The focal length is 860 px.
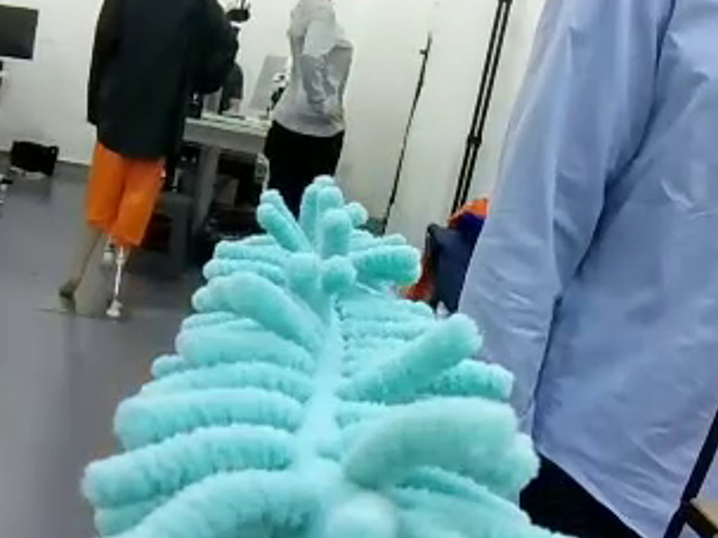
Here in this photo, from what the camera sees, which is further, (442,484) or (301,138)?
(301,138)

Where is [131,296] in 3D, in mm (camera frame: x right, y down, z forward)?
(-993, 112, 3649)

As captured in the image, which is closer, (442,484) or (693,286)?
(442,484)

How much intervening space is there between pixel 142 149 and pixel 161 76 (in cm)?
30.1

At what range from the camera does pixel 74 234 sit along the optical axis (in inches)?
171.98

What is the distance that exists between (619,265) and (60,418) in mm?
2168

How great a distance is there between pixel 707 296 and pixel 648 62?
0.613ft

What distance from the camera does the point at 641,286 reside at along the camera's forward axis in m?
0.668

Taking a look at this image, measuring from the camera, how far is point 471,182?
142.84 inches

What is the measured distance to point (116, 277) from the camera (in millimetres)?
3531

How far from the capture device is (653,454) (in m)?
0.670

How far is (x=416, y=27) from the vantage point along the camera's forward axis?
5639 mm

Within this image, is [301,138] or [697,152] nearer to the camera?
[697,152]

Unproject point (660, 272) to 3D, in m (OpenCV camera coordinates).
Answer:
(0.241, 0.000, 0.656)

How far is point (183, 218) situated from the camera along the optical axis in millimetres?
4159

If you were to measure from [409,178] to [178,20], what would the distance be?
1794mm

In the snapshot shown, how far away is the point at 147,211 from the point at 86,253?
35.5 cm

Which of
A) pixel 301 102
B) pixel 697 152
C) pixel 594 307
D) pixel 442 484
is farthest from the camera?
pixel 301 102

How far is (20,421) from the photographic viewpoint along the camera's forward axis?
2394mm

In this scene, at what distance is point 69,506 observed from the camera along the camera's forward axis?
6.714ft

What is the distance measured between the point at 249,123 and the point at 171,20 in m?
1.521

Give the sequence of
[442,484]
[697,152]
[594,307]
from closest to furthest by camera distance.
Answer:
[442,484], [697,152], [594,307]

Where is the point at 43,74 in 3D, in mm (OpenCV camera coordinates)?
(-2038, -1317, 5276)
